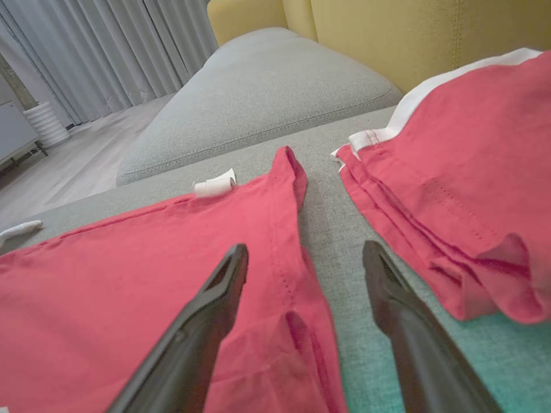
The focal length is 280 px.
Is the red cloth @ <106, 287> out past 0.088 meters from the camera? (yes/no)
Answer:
Yes
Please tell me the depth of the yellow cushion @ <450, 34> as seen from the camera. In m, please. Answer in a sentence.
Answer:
The scene depth at the yellow cushion @ <450, 34> is 0.39 meters.
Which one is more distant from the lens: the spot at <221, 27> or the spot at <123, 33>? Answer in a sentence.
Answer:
Of the two, the spot at <221, 27> and the spot at <123, 33>, the farther is the spot at <123, 33>.
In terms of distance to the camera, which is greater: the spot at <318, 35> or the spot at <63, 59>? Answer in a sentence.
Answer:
Comparing the spot at <63, 59> and the spot at <318, 35>, the more distant object is the spot at <63, 59>.
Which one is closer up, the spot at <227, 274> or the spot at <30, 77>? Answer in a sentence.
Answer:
In the comparison between the spot at <227, 274> and the spot at <30, 77>, the closer to the camera is the spot at <227, 274>.
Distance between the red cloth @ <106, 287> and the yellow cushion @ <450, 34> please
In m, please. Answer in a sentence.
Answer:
Taking depth into account, the red cloth @ <106, 287> and the yellow cushion @ <450, 34> are 0.50 meters apart.
